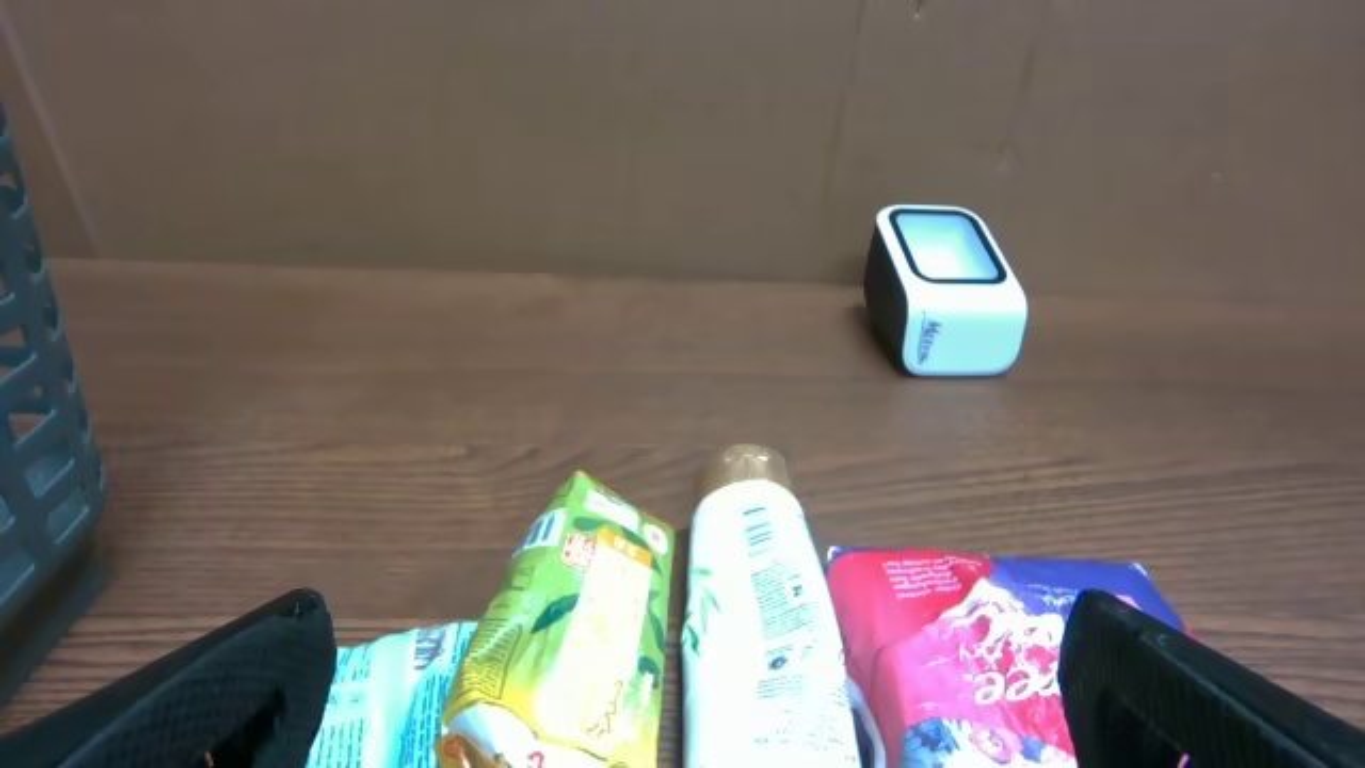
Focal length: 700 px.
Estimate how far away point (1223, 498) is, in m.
0.400
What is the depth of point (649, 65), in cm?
54.3
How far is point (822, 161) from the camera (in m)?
0.584
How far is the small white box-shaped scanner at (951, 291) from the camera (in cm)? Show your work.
True size ≈ 11.2 cm
Endpoints: (864, 291), (1022, 291)
Size in pixels = 1022 − 864 = 158 px
Distance from the camera = focal length × true size / size in pixels = 700 × 11.2 / 158 = 49.6 cm
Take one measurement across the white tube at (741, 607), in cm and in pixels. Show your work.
True size ≈ 5.7 cm
Endpoints: (688, 609), (831, 606)
Size in pixels = √((831 − 688)² + (609 − 606)²) = 143 px
